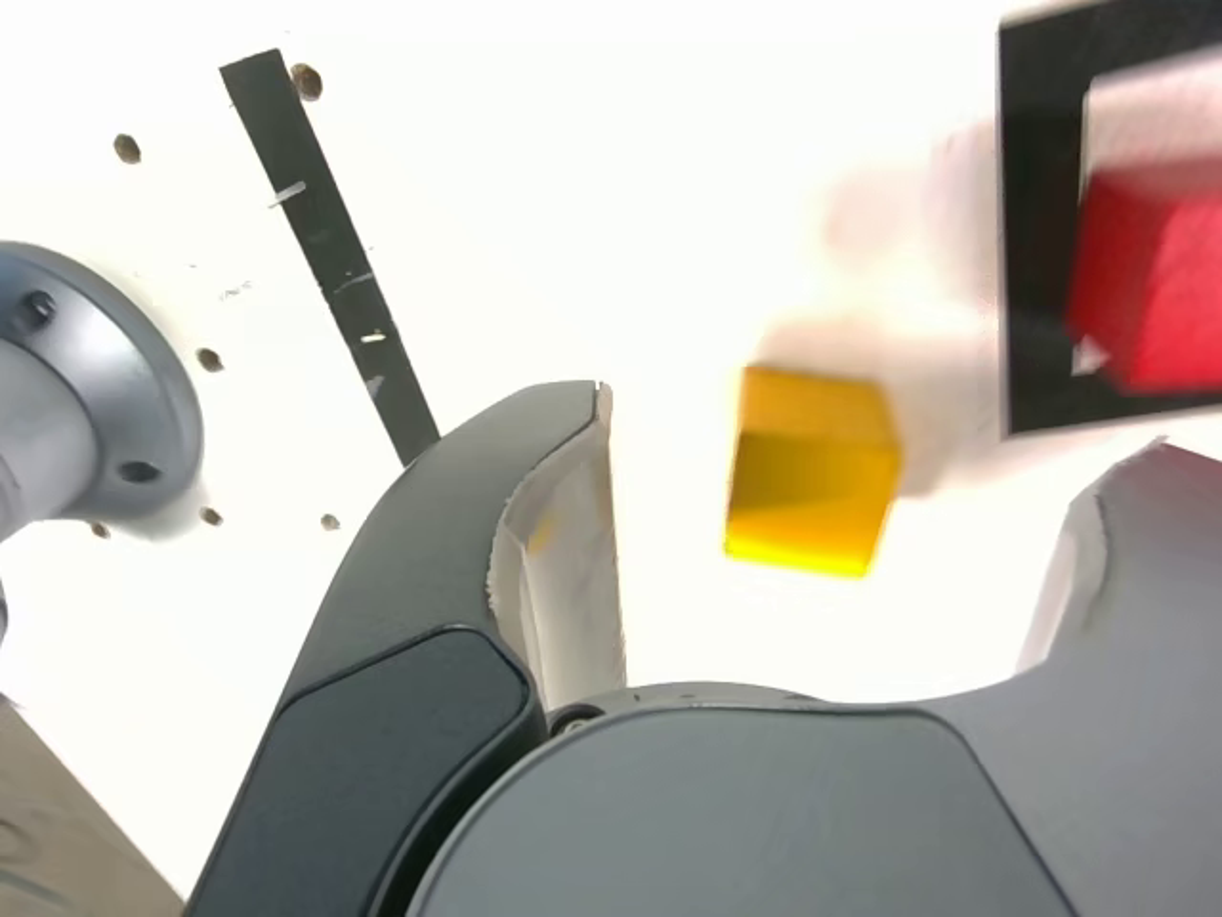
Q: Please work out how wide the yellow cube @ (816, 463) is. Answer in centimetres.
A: 3.9 cm
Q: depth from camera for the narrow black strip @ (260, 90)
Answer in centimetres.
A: 20.2 cm
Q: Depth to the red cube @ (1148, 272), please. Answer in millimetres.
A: 151 mm
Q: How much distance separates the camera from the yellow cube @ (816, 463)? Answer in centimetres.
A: 18.2 cm
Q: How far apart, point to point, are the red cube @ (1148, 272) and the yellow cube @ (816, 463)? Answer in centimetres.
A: 7.8 cm
